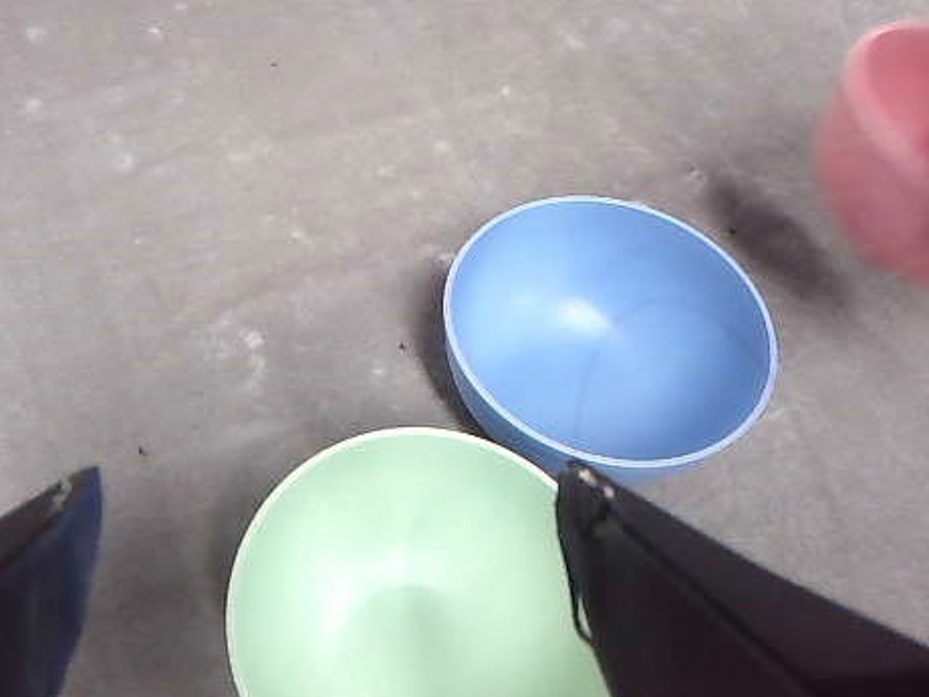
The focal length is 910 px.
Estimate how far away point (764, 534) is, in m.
0.433
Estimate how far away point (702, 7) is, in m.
0.656
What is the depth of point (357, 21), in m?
0.642
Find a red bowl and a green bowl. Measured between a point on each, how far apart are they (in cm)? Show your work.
Red bowl: at (891, 158), depth ≈ 40.0 cm
Green bowl: at (406, 621), depth ≈ 39.6 cm
Difference in the image plane ≈ 29.2 cm
Depth difference = 40.0 − 39.6 = 0.4 cm
Total distance = √(difference in the image plane² + depth difference²) = √(29.2² + 0.4²) = 29.2 cm
